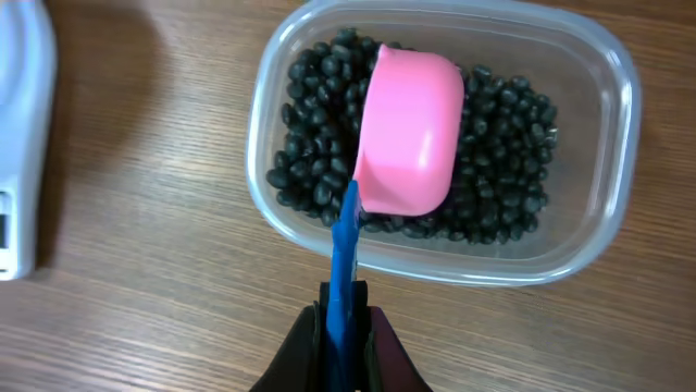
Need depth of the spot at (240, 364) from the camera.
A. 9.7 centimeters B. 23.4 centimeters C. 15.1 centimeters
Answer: B
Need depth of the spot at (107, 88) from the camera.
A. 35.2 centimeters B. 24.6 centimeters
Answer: B
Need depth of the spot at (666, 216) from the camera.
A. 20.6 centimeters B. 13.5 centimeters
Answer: A
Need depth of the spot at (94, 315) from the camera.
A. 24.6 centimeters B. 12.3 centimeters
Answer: A
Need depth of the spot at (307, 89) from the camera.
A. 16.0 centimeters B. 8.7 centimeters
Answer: A
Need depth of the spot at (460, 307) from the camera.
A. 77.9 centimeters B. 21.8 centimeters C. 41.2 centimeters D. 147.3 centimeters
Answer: B
